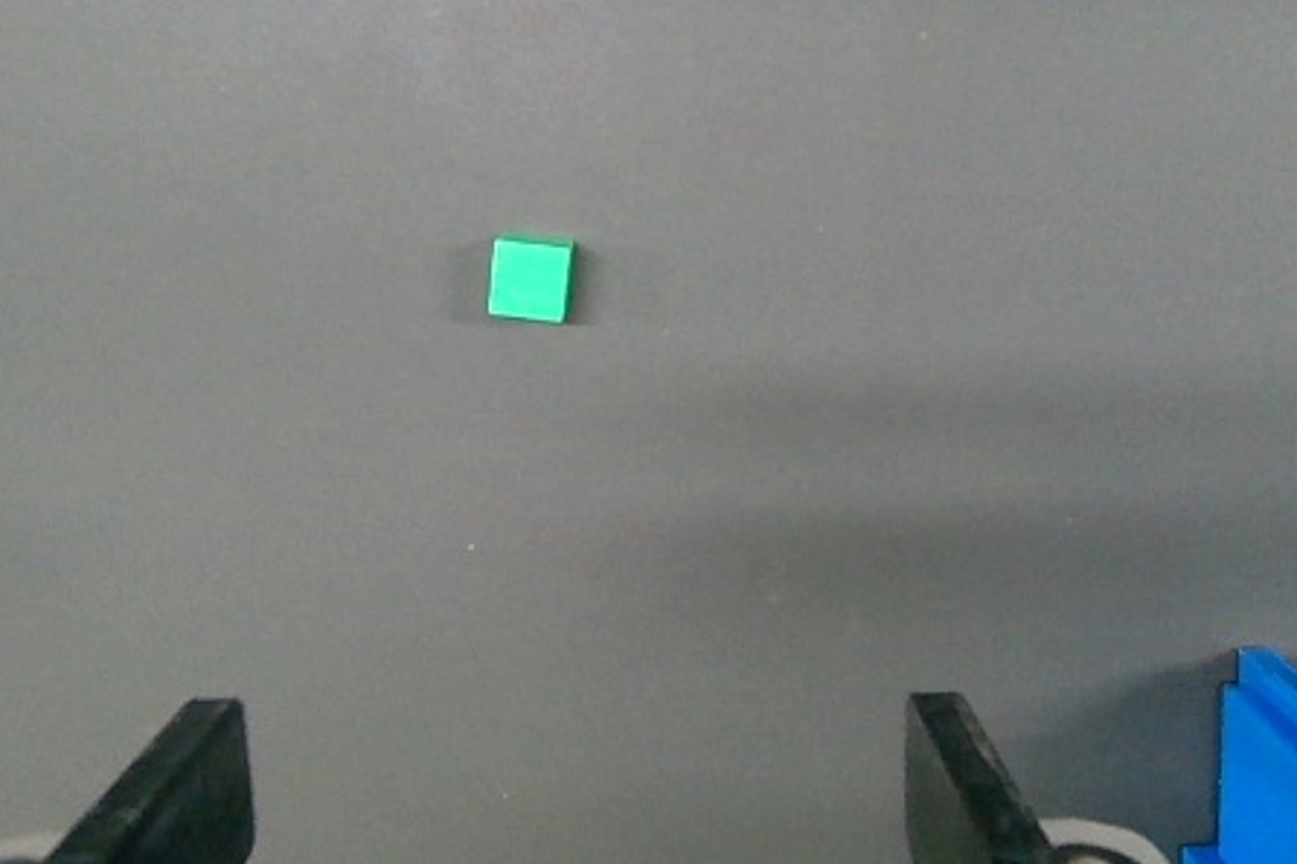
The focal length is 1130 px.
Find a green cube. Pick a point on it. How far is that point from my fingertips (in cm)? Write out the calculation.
Where the fingertips would meet: at (581, 770), depth: about 16.4 cm
Green cube: at (530, 280), depth: about 53.7 cm
Forward = object depth - fingertip depth = 53.7 - 16.4 = 37.3 cm
Right of the fingertips: about -4.7 cm
Down from the fingertips: about -9.2 cm
Distance = sqrt(forward^2 + right^2 + down^2) = sqrt(37.3^2 + (-4.7)^2 + (-9.2)^2) = 38.7 cm
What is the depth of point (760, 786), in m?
0.611
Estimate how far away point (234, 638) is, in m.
0.596
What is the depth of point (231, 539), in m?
0.587
